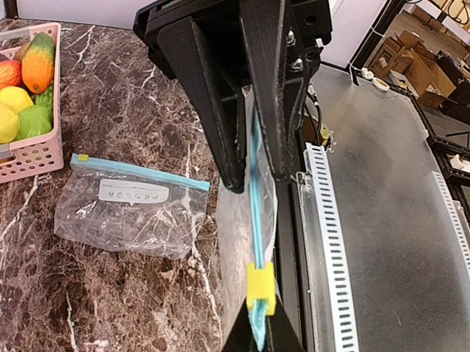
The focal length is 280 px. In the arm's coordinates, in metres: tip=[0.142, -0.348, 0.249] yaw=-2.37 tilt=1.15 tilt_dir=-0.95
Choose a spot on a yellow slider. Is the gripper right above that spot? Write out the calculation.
Yellow slider: pixel (261, 282)
Spot straight below the gripper: (192, 336)
Gap right in the image ≈ -0.007 m, after correcting for the viewing angle (in raw pixels, the point is right of the landing spot)
Gap up in the image ≈ 0.003 m
Image right, in the arm's axes = (cos(yaw), sin(yaw)) = (cos(-2.37), sin(-2.37)) = (-0.717, -0.697)
Image up, in the arm's axes = (-sin(yaw), cos(yaw)) = (0.697, -0.717)
Move = gap right × image right + gap up × image up = -0.007 × (-0.717, -0.697) + 0.003 × (0.697, -0.717) = (0.007, 0.003) m
Target = tip + move = (0.142, -0.348) + (0.007, 0.003) = (0.149, -0.345) m
Length of the move = √(0.007² + 0.003²) = 0.008 m
Lined up (within 0.02 m)? 0.008 < 0.02, so yes
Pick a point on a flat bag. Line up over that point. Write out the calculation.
Flat bag: pixel (124, 217)
Spot straight below the gripper: (192, 336)
Gap right in the image ≈ -0.100 m
Gap up in the image ≈ 0.131 m
Image right, in the arm's axes = (cos(yaw), sin(yaw)) = (cos(-2.37), sin(-2.37)) = (-0.717, -0.697)
Image up, in the arm's axes = (-sin(yaw), cos(yaw)) = (0.697, -0.717)
Move = gap right × image right + gap up × image up = -0.100 × (-0.717, -0.697) + 0.131 × (0.697, -0.717) = (0.163, -0.024) m
Target = tip + move = (0.142, -0.348) + (0.163, -0.024) = (0.305, -0.372) m
Length of the move = √(0.163² + (-0.024)²) = 0.165 m
Lined up before the move (within 0.02 m)? 0.165 ≥ 0.02, so no
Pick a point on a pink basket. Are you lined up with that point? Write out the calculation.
Pink basket: pixel (29, 160)
Spot straight below the gripper: (192, 336)
Gap right in the image ≈ -0.239 m
Gap up in the image ≈ 0.154 m
Image right, in the arm's axes = (cos(yaw), sin(yaw)) = (cos(-2.37), sin(-2.37)) = (-0.717, -0.697)
Image up, in the arm's axes = (-sin(yaw), cos(yaw)) = (0.697, -0.717)
Move = gap right × image right + gap up × image up = -0.239 × (-0.717, -0.697) + 0.154 × (0.697, -0.717) = (0.279, 0.056) m
Target = tip + move = (0.142, -0.348) + (0.279, 0.056) = (0.421, -0.292) m
Length of the move = √(0.279² + 0.056²) = 0.285 m
Lined up (within 0.02 m)? 0.285 ≥ 0.02, so no
